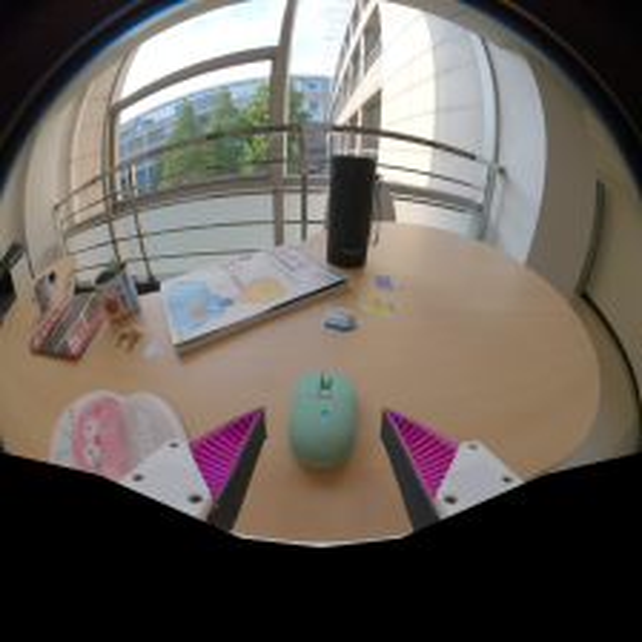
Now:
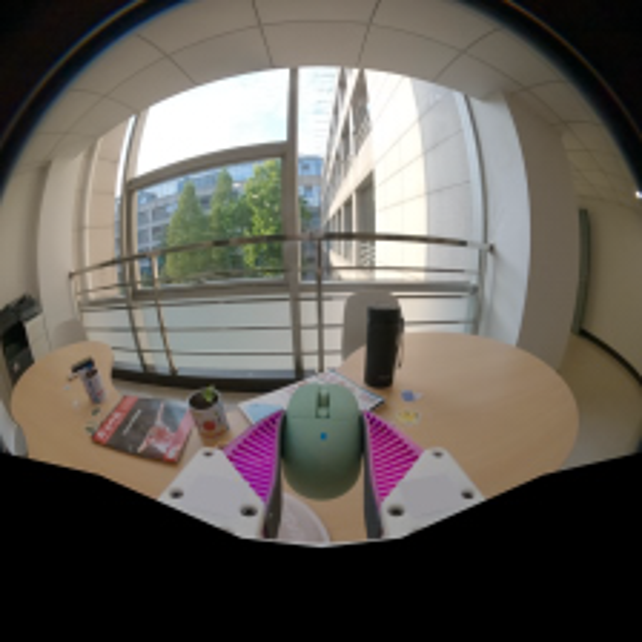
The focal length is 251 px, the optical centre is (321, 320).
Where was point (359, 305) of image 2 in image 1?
hidden
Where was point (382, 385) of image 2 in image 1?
[350, 265]
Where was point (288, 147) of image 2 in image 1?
[279, 50]
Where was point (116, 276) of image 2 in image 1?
[97, 192]
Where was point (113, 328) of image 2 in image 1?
[94, 245]
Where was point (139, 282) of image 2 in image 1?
[119, 193]
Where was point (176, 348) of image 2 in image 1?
[153, 253]
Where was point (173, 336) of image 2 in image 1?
[150, 241]
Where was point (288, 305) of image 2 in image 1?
[270, 198]
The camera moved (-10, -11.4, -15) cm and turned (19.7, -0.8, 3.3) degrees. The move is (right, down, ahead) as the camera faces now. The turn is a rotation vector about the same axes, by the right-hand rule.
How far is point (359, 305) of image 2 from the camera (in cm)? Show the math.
Same point in image 1: hidden, so can't triangulate
Estimated depth ≈ 134.2 cm
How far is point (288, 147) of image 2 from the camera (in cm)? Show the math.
Same point in image 1: (279, 50)
Lens distortion: too large to triangulate
Estimated depth ≈ 146.0 cm
